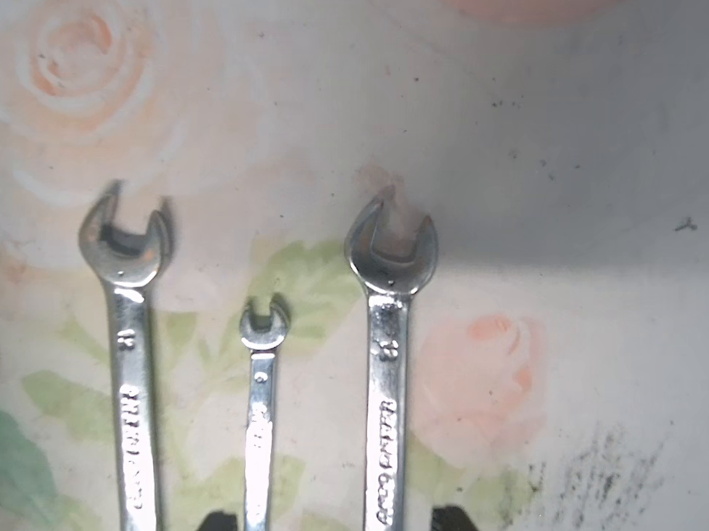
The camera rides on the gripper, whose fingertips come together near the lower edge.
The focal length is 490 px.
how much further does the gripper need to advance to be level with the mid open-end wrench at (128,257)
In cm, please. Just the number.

6.7

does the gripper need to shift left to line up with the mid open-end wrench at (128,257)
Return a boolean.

True

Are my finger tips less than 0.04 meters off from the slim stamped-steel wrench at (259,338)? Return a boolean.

False

